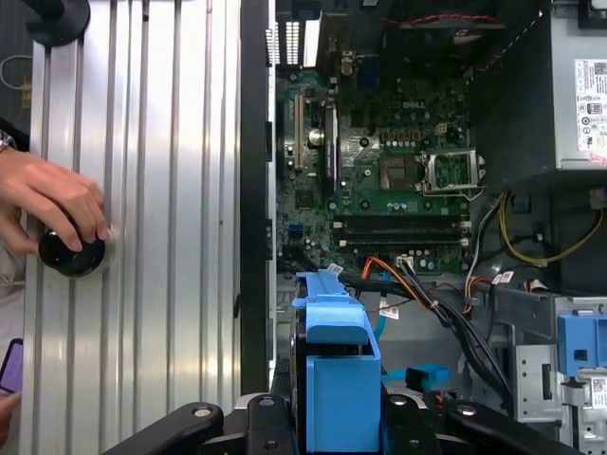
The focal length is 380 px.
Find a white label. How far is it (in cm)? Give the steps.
Pixel: (591, 71)
Edge pixels: (590, 60), (590, 159)
Size in pixels = 159 - 60 = 99 px
Actual size ~ 8.4 cm
Depth = focal length * actual size / size in pixels = 380 * 8.4 / 99 = 32.2 cm
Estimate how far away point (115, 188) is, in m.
0.46
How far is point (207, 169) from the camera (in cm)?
46.4
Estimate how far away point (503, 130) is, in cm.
38.7
